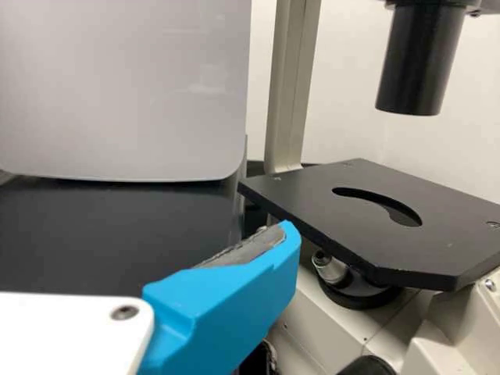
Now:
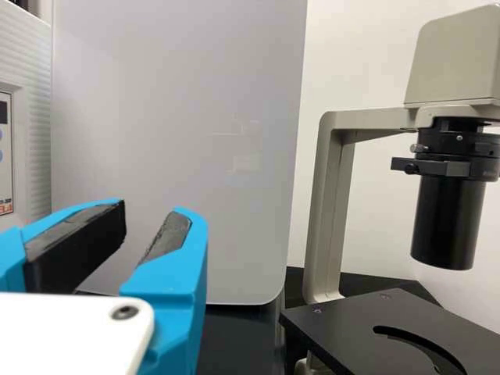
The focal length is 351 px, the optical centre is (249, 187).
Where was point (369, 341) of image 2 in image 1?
[329, 200]
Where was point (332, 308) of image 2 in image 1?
[292, 176]
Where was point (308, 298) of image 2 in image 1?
[269, 170]
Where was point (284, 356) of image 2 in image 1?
[242, 222]
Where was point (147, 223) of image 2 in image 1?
[82, 95]
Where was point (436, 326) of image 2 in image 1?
[395, 186]
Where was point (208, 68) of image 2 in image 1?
out of view
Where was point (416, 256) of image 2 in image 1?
[381, 107]
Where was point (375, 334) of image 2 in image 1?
[335, 195]
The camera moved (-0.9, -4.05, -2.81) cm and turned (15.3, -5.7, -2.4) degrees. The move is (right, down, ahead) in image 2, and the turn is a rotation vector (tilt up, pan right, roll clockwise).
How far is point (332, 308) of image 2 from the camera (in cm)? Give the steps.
In image 1: (292, 176)
Lens distortion: small
Corrected for the turn = (292, 176) rotated by (-15.3, 5.7, 2.4) degrees = (328, 275)
Disparity in y = 275 − 308 = -33 px
Pixels from centre = 275 − 187 = 88 px
Depth = (focal length × move down − pixels from centre × move ahead) ÷ disparity = (351 × (-4.05) − 88 × (-2.81)) ÷ (-33) = (-1421.55 − (-247.28)) ÷ (-33) = -1174.27 ÷ (-33) = 35.6 cm
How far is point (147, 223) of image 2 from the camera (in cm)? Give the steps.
In image 1: (82, 95)
Lens distortion: small
Corrected for the turn = (82, 95) rotated by (-15.3, 5.7, 2.4) degrees = (130, 187)
Disparity in y = 187 − 223 = -36 px
Pixels from centre = 187 − 187 = 0 px
Depth = (focal length × move down − pixels from centre × move ahead) ÷ disparity = (351 × (-4.05) − 0 × (-2.81)) ÷ (-36) = (-1421.55 − 0) ÷ (-36) = -1421.55 ÷ (-36) = 39.5 cm
